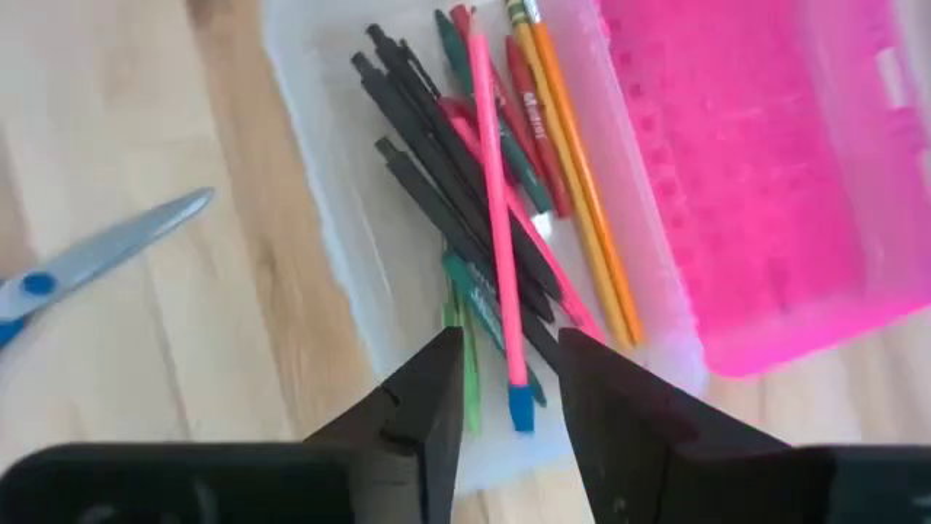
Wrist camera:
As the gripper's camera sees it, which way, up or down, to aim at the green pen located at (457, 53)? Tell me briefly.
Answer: Looks like up.
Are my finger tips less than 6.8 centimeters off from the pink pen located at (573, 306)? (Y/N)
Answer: N
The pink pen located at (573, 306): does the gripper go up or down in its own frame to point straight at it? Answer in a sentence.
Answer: In the tool frame, pointing straight at the pink pen located at (573, 306) requires the gripper to move down.
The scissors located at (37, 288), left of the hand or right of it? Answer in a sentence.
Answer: For the scissors located at (37, 288), it's left.
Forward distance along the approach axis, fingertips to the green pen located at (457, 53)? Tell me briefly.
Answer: About 14.1 centimeters along the axis.
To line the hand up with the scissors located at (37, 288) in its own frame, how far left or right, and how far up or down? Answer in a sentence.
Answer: The gripper should go 19.5 centimeters to the left and 2.4 centimeters down.
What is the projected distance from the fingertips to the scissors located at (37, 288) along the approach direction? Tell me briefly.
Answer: Estimated 8.8 centimeters.
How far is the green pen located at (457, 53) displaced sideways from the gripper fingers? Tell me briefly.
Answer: Estimate: 1.6 centimeters to the left.
